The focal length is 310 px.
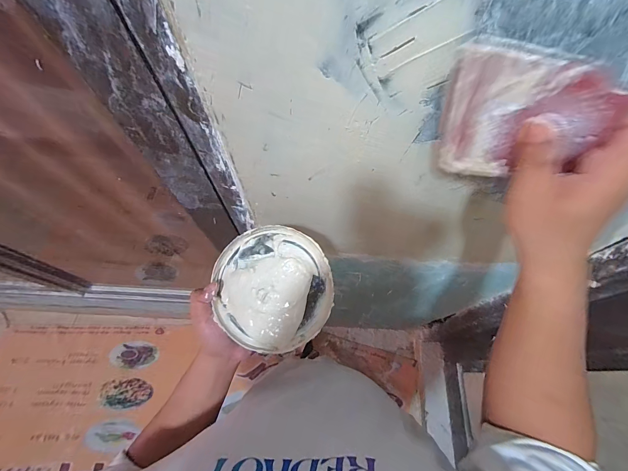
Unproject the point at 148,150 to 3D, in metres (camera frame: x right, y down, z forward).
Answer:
(-0.194, -0.099, 0.360)

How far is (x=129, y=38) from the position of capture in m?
0.241

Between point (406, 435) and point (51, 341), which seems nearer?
point (406, 435)

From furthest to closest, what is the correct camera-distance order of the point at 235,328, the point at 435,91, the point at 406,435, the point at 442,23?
the point at 235,328, the point at 406,435, the point at 435,91, the point at 442,23

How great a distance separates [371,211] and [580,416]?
310mm

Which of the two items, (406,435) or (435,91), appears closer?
(435,91)

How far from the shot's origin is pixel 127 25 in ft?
0.752

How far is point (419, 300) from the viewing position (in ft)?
2.944

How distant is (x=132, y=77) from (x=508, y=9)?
0.297 meters

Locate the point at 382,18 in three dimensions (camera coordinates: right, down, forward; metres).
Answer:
(0.047, -0.148, 0.209)

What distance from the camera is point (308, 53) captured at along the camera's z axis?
234mm

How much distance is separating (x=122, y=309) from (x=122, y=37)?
138.9 cm

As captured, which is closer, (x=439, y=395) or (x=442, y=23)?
(x=442, y=23)

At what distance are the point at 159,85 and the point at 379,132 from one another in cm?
21.0

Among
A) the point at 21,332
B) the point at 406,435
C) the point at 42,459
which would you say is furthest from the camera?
the point at 21,332

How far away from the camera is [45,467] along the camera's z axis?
3.854 ft

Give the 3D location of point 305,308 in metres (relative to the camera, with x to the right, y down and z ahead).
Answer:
(-0.011, 0.091, 0.382)

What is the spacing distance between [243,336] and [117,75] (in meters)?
0.298

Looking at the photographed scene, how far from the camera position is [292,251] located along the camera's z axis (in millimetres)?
392

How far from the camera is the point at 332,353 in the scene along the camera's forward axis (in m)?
1.391

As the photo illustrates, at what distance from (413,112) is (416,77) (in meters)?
0.036

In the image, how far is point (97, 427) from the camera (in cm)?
125.3

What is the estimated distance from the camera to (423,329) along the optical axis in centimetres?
133.8
